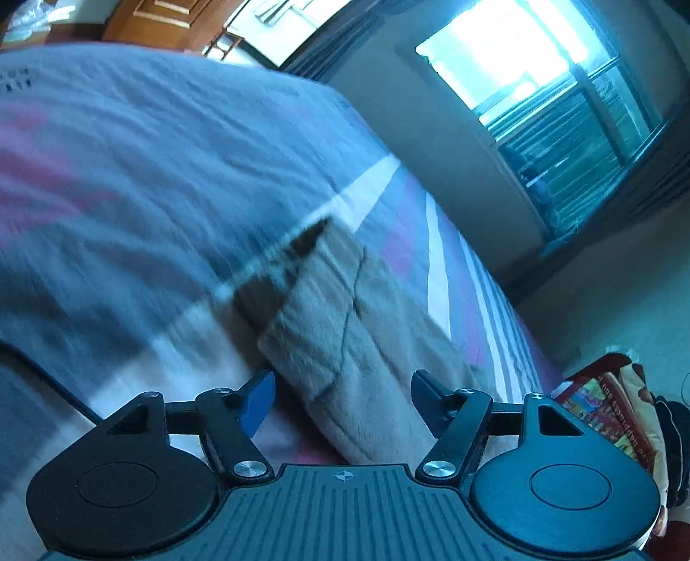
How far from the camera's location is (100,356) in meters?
0.110

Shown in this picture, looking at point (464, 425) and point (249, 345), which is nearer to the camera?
point (464, 425)

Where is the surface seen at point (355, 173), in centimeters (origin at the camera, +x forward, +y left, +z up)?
(54.4, -2.4, 22.1)

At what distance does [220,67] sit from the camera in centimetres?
37.0

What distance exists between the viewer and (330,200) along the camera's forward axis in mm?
391

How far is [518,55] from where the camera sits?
4.879ft

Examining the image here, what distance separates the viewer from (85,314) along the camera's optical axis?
112mm

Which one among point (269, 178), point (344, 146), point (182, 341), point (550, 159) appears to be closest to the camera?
point (182, 341)

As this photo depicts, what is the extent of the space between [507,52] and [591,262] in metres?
1.599

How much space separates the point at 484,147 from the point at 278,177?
1.809 metres

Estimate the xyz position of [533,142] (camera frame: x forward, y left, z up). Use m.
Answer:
(1.785, -1.364, 1.099)

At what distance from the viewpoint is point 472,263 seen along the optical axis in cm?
99.3

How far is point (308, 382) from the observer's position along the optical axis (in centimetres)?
18.3

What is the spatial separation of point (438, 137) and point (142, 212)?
1881mm

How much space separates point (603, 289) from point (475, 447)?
2545mm

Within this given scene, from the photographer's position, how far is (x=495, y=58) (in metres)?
1.529

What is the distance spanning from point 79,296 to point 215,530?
0.129m

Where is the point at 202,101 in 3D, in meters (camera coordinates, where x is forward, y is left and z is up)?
(0.287, 0.158, 0.221)

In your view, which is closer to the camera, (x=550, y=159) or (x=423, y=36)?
(x=423, y=36)

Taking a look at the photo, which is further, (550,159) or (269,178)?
(550,159)

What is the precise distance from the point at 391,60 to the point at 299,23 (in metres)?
1.789

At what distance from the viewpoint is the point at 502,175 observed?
1728 mm

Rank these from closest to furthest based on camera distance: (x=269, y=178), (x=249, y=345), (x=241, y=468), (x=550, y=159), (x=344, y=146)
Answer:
1. (x=241, y=468)
2. (x=249, y=345)
3. (x=269, y=178)
4. (x=344, y=146)
5. (x=550, y=159)
